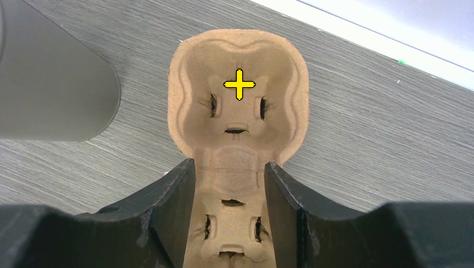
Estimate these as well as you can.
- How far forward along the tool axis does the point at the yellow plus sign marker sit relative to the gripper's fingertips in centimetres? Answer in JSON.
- {"value_cm": 10.1}
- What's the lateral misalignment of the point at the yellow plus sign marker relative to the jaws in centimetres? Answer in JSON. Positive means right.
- {"right_cm": 0.8}
